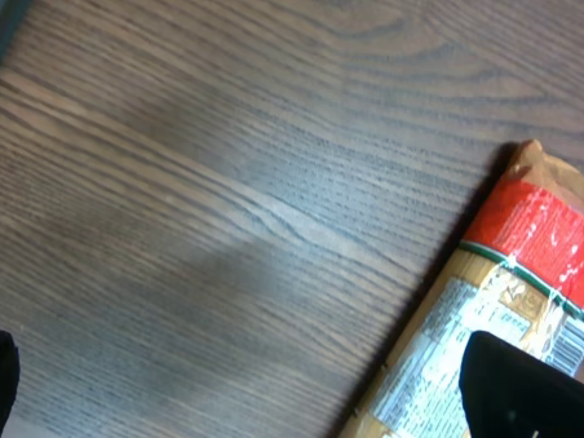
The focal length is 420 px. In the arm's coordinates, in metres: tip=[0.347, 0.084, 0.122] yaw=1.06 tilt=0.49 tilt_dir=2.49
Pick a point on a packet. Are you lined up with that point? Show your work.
Packet: pixel (539, 270)
Where the gripper would land: (212, 275)
Offset right in the picture ≈ 0.160 m
Offset up in the picture ≈ 0.006 m
Picture right, in the arm's axes = (cos(yaw), sin(yaw)) = (cos(1.06), sin(1.06)) = (0.489, 0.872)
Picture up, in the arm's axes = (-sin(yaw), cos(yaw)) = (-0.872, 0.489)
Move = offset right × picture right + offset up × picture up = 0.160 × (0.489, 0.872) + 0.006 × (-0.872, 0.489) = (0.073, 0.142) m
Goal = tip + move = (0.347, 0.084) + (0.073, 0.142) = (0.420, 0.226) m
Distance to move = √(0.073² + 0.142²) = 0.160 m
Lined up (within 0.02 m)? 0.160 ≥ 0.02, so no
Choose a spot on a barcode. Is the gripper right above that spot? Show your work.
Barcode: pixel (576, 335)
Where the gripper would land: (212, 275)
Offset right in the picture ≈ 0.181 m
Offset up in the picture ≈ -0.027 m
Picture right, in the arm's axes = (cos(yaw), sin(yaw)) = (cos(1.06), sin(1.06)) = (0.489, 0.872)
Picture up, in the arm's axes = (-sin(yaw), cos(yaw)) = (-0.872, 0.489)
Move = offset right × picture right + offset up × picture up = 0.181 × (0.489, 0.872) + (-0.027) × (-0.872, 0.489) = (0.112, 0.145) m
Goal = tip + move = (0.347, 0.084) + (0.112, 0.145) = (0.459, 0.229) m
Distance to move = √(0.112² + 0.145²) = 0.183 m
Lined up (within 0.02 m)? 0.183 ≥ 0.02, so no
